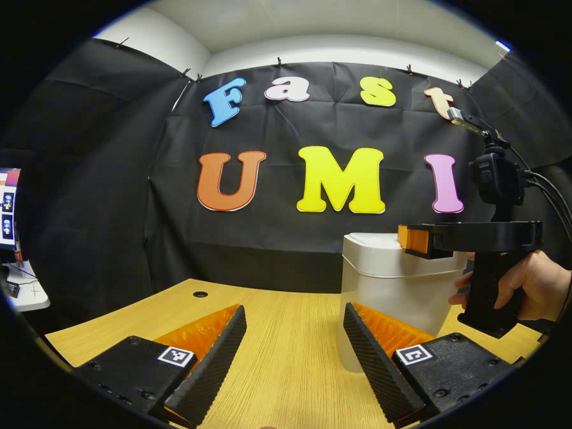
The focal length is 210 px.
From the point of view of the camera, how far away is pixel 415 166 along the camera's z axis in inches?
26.49

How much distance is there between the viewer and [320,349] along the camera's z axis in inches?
12.45

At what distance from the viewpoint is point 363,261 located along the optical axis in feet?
0.760

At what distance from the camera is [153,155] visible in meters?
0.721

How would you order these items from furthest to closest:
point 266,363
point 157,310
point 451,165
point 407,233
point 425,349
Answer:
point 451,165
point 157,310
point 266,363
point 407,233
point 425,349

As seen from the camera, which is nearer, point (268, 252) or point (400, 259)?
point (400, 259)

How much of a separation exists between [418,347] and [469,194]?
37.96 inches

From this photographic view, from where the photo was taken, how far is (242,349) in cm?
30.8

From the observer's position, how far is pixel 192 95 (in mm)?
800

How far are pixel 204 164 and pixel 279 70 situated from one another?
684mm

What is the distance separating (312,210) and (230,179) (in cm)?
34.1

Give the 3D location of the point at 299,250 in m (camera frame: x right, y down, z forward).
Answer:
(0.048, 0.141, 0.689)

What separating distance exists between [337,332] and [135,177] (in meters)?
0.906

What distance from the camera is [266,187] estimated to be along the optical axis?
739 millimetres

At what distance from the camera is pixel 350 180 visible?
2.322ft

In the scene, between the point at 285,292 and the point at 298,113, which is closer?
the point at 285,292

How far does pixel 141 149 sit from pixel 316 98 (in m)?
0.799

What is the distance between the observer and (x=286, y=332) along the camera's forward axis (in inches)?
15.27

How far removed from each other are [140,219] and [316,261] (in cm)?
71.8

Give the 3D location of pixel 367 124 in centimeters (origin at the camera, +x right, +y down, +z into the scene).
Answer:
(33.7, -43.5, 72.8)

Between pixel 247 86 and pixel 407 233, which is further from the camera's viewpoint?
pixel 247 86

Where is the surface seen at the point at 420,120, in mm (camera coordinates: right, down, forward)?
(600, -501, 679)

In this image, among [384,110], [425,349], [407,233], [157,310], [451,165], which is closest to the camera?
[425,349]
